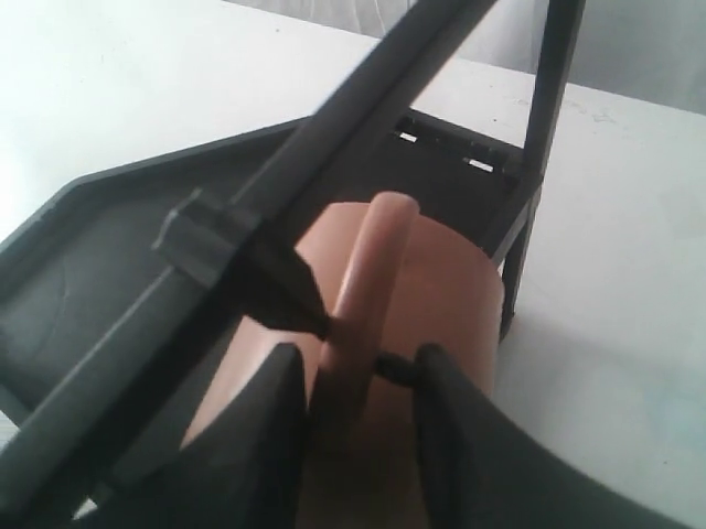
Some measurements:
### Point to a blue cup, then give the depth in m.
not in this picture

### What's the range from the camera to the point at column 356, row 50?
0.636 m

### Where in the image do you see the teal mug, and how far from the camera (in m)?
no teal mug visible

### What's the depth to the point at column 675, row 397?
0.380 m

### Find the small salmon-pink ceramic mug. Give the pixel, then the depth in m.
column 446, row 291, 0.138 m

